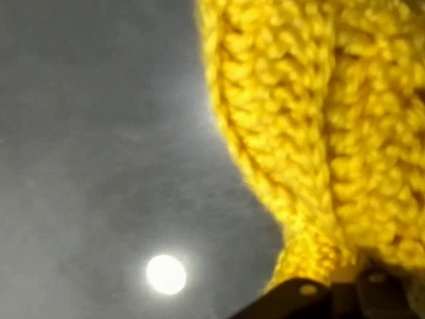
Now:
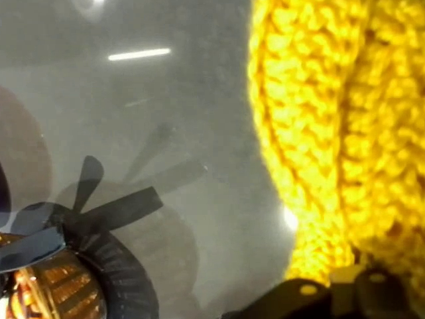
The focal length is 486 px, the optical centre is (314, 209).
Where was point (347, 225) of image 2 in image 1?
moved
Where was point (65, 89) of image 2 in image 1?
out of view
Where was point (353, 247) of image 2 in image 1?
moved
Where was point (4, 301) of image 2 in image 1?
out of view
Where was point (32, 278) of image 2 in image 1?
out of view
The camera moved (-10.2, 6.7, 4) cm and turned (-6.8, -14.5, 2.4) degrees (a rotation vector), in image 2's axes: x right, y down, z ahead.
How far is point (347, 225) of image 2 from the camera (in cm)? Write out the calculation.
Same point in image 1: it moved, so can't triangulate
Depth ≈ 13.8 cm
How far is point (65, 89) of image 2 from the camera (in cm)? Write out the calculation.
Same point in image 1: out of view, so can't triangulate
Depth ≈ 35.6 cm
